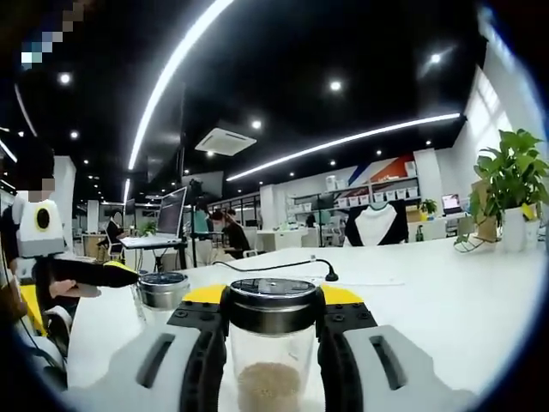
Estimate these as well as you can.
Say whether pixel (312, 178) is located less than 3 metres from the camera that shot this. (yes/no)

no

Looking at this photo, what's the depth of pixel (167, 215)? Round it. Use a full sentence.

Along the camera's viewing axis, pixel (167, 215) is 0.8 metres out.

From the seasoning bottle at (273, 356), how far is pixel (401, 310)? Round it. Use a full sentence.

The actual distance between the seasoning bottle at (273, 356) and pixel (401, 310) is close to 0.3 metres.

